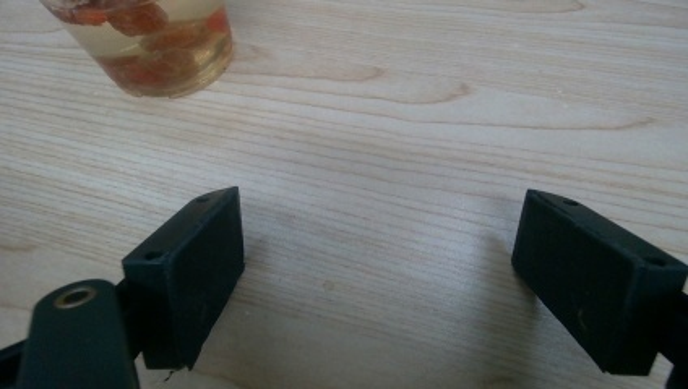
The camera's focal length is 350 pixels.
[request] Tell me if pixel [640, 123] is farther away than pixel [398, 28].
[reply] no
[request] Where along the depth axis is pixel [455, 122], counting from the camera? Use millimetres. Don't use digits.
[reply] one hundred twenty-five millimetres
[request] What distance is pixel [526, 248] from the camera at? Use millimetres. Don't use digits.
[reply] eighty-five millimetres
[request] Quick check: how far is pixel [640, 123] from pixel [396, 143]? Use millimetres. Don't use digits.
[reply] eighty-eight millimetres
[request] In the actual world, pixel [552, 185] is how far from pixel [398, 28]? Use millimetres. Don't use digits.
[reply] eighty-eight millimetres
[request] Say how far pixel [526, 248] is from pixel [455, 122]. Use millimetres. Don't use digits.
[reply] fifty-six millimetres
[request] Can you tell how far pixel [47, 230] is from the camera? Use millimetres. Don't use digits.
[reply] one hundred seven millimetres
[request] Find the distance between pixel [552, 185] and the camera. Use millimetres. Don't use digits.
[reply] one hundred thirteen millimetres
